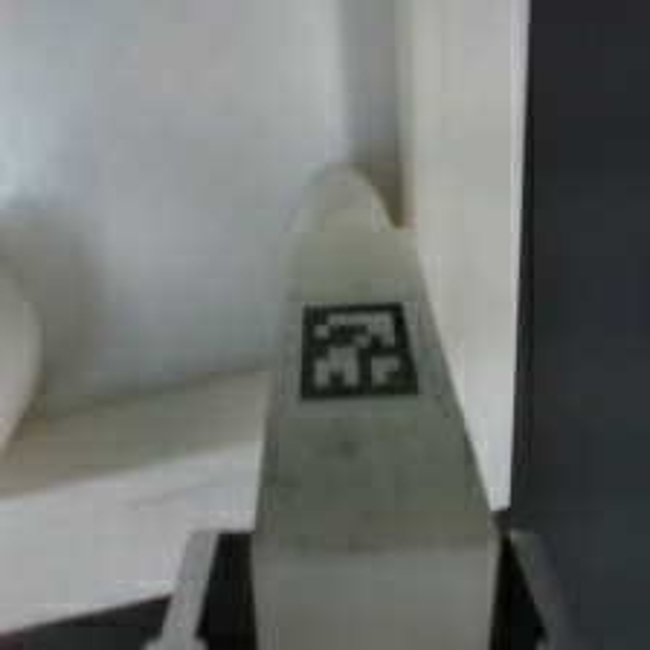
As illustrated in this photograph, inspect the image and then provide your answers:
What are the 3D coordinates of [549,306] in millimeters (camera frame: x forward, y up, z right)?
(158, 3, 75)

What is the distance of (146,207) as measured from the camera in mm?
143

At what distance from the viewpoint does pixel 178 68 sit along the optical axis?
134 millimetres

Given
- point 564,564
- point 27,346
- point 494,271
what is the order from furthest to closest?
point 564,564
point 27,346
point 494,271

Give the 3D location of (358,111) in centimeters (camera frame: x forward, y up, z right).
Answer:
(13.8, 3.5, 0.9)

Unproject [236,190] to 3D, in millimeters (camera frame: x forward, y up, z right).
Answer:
(143, 23, -29)

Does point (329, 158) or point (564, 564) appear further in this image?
point (564, 564)

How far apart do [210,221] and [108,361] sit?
0.045 metres

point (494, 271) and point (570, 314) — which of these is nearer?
point (494, 271)

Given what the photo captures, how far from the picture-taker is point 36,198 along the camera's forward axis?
0.141 m

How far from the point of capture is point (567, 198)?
0.489 ft

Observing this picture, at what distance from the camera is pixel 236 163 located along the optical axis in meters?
0.141

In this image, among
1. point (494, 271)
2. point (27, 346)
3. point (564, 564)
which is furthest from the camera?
point (564, 564)

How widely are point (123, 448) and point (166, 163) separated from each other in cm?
5.1

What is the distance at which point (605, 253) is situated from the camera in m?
0.154

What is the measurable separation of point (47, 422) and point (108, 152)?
0.059m

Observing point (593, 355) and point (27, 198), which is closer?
point (27, 198)

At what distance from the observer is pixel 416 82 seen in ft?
0.365

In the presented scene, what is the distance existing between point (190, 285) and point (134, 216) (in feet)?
0.066

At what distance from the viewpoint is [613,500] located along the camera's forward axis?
0.178 metres

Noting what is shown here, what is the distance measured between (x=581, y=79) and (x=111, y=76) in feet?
0.461

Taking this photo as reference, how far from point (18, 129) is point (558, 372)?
0.593 ft

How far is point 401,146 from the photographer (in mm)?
134
